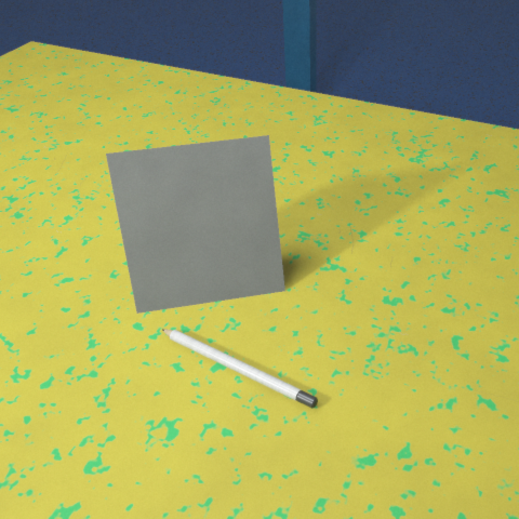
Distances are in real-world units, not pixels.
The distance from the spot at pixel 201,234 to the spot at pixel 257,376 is 13 centimetres.
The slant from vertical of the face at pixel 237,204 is 20 deg.
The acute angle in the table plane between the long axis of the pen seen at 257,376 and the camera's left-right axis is 34 deg.
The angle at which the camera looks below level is 40 deg.
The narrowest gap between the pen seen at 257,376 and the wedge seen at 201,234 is 3 centimetres.
